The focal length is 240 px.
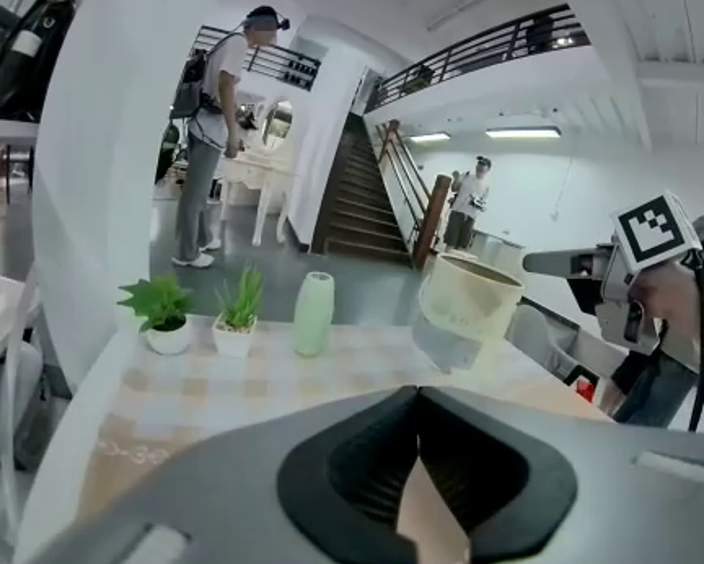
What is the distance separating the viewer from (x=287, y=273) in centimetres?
208.5

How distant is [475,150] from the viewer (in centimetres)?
344.3

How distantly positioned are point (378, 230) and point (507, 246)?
1811 millimetres

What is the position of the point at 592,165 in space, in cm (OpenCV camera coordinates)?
(281.6, -143.8, 186.4)

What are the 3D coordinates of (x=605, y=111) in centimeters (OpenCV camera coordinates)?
(265.4, -192.5, 140.8)

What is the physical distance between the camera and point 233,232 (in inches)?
103.64

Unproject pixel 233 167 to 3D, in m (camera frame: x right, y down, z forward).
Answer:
(-1.180, -1.075, 2.237)

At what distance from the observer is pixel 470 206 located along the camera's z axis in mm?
2828

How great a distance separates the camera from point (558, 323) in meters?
2.231

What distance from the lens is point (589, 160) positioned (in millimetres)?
1894

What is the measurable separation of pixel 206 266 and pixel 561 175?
3.941m

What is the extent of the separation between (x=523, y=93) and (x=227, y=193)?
3.678 m

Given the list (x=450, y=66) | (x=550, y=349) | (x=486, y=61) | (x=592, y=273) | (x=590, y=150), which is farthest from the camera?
(x=450, y=66)

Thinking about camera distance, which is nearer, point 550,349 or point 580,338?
point 550,349

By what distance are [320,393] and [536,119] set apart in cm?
394.1

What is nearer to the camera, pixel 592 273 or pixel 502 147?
pixel 592 273

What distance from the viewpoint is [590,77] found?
1037 millimetres

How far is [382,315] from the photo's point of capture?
71.98 inches

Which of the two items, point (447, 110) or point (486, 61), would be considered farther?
point (447, 110)

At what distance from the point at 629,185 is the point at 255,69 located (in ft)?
21.258

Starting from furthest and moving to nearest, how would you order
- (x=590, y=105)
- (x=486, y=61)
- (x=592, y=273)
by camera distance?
(x=486, y=61), (x=590, y=105), (x=592, y=273)

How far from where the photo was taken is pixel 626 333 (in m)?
0.150

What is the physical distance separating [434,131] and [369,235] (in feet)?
8.797
